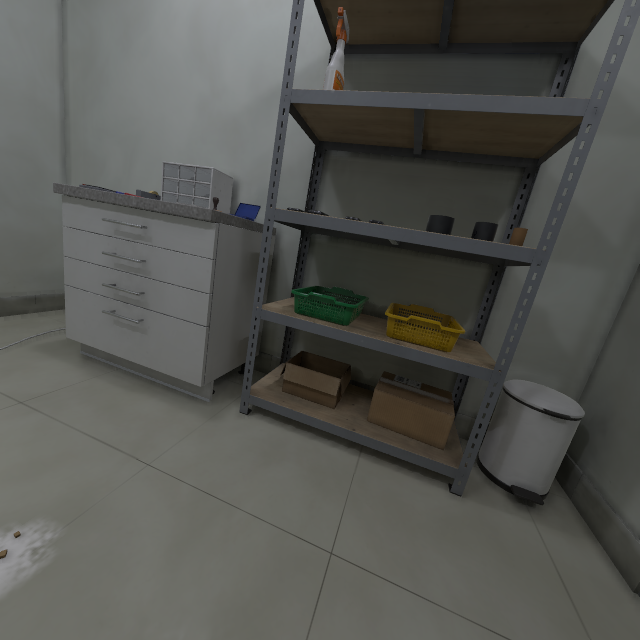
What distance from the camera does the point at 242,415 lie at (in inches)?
47.52

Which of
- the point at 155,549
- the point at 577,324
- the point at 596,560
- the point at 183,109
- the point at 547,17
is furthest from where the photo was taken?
the point at 183,109

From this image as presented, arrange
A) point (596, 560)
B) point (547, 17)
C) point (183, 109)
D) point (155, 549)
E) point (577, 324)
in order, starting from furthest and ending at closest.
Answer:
point (183, 109) > point (577, 324) > point (547, 17) > point (596, 560) > point (155, 549)

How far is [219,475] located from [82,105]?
2.254 metres

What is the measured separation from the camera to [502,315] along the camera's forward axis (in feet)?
3.990

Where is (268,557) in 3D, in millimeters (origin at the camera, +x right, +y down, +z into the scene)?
(-124, 574, 685)

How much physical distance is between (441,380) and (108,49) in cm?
252.7

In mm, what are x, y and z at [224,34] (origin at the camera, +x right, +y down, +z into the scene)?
(-463, -1383, 1373)

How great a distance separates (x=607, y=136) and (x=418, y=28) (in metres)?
0.791

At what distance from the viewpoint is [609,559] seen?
0.855 metres

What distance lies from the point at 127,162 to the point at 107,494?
1767 millimetres

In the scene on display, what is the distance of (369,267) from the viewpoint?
1353 millimetres

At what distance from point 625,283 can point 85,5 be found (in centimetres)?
299.2

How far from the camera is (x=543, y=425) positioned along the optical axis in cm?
97.5

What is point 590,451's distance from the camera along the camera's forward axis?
105.2 centimetres

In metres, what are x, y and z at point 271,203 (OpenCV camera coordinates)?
(-0.174, -0.417, 1.015)

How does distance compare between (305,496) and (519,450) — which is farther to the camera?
(519,450)

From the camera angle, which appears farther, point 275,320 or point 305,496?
point 275,320

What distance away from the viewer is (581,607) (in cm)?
70.7

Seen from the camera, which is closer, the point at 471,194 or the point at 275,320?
the point at 275,320

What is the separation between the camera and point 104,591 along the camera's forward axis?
0.568 metres

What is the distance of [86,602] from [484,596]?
0.873 meters

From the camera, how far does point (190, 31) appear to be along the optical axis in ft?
4.668
